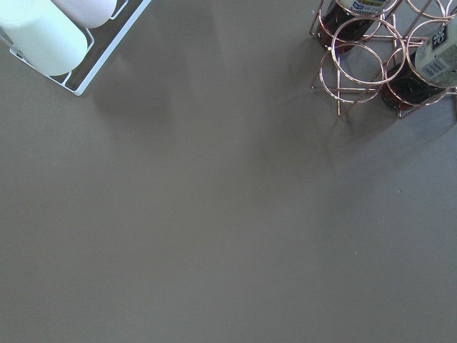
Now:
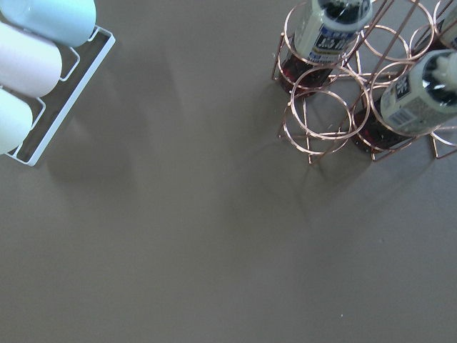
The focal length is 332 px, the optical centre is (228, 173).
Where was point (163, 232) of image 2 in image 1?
[196, 166]
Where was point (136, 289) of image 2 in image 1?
[168, 214]
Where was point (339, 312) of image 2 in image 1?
[354, 252]
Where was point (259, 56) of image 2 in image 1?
[298, 11]
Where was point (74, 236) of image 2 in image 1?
[114, 162]
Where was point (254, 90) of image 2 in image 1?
[291, 42]
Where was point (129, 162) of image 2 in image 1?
[169, 100]
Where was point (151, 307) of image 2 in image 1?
[180, 232]
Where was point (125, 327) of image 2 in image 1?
[156, 248]
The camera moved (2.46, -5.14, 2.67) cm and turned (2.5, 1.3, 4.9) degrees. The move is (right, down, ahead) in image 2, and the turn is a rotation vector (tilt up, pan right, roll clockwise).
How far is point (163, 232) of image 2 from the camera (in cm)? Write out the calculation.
In image 1: (196, 166)
Lens distortion: small
With the camera's turn undone = (196, 166) rotated by (-2.5, -1.3, -4.9) degrees = (189, 184)
Shift in y = 184 - 232 = -48 px
Pixels from centre = 184 - 173 = 11 px
Depth = (focal length * move down - pixels from centre * move ahead) / shift = (332 * (-5.14) - 11 * 2.67) / (-48) = (-1706.48 - 29.37) / (-48) = -1735.85 / (-48) = 36.2 cm
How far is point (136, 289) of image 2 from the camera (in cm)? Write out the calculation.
In image 1: (168, 214)
Lens distortion: small
With the camera's turn undone = (168, 214) rotated by (-2.5, -1.3, -4.9) degrees = (164, 234)
Shift in y = 234 - 289 = -55 px
Pixels from centre = 234 - 173 = 61 px
Depth = (focal length * move down - pixels from centre * move ahead) / shift = (332 * (-5.14) - 61 * 2.67) / (-55) = (-1706.48 - 162.87) / (-55) = -1869.35 / (-55) = 34.0 cm
